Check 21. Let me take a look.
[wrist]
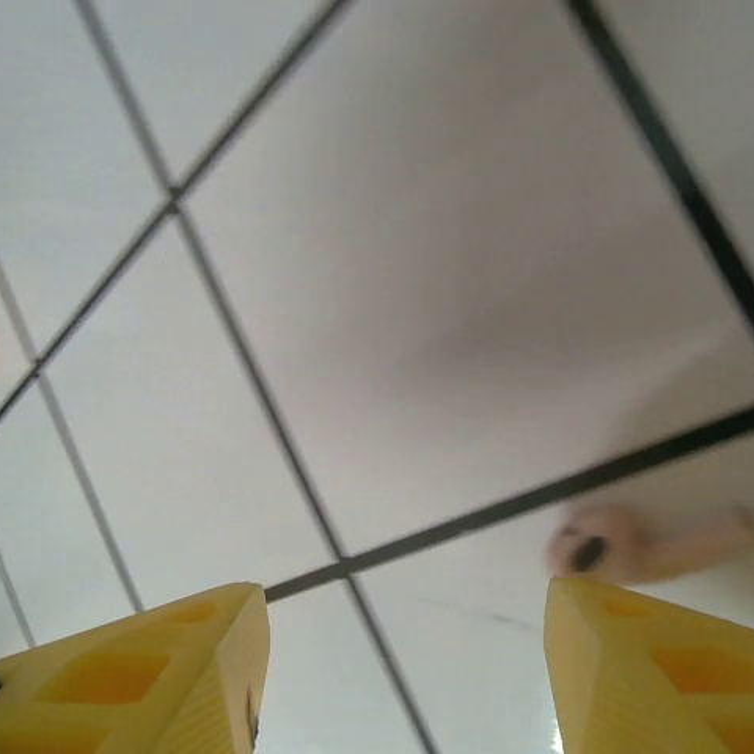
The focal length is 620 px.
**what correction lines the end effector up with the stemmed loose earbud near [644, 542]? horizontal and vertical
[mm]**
right by 40mm; up by 3mm

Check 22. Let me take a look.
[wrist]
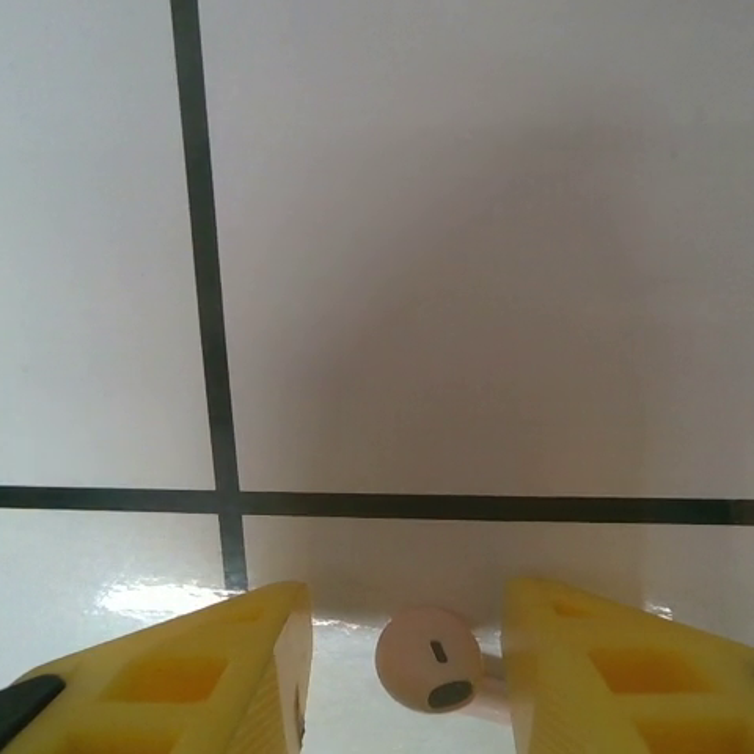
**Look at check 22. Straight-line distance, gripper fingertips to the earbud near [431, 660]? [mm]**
~8mm

